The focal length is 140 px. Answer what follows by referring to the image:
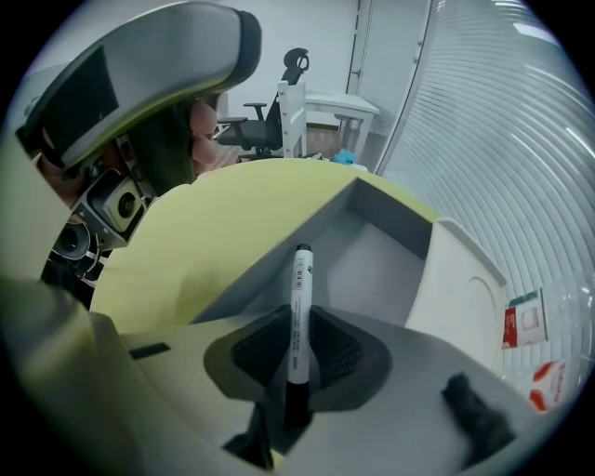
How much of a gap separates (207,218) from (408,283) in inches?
12.22

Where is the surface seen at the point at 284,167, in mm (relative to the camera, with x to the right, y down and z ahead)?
(-31, -147, 279)

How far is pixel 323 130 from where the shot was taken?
2.24 meters

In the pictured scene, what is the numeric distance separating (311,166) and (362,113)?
2.612 ft

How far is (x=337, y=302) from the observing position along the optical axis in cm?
14.3

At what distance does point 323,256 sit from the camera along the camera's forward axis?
6.75 inches

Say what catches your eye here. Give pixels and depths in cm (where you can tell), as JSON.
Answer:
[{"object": "marker", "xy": [300, 288]}, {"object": "grey box", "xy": [367, 270], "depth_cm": 16.2}, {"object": "green table", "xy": [213, 241]}]

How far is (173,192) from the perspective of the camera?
240mm

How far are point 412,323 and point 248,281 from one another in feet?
0.43

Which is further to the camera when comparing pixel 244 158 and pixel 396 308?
pixel 244 158

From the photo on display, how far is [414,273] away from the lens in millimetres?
156

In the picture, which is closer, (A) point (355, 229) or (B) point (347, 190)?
(B) point (347, 190)

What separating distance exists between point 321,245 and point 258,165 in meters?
0.23

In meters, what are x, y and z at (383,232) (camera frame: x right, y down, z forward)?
(0.123, -0.006, 0.188)

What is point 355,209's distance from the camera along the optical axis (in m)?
0.20

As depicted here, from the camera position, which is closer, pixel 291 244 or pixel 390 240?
pixel 291 244

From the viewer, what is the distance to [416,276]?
15.4cm

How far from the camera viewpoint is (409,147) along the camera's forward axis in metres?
0.51
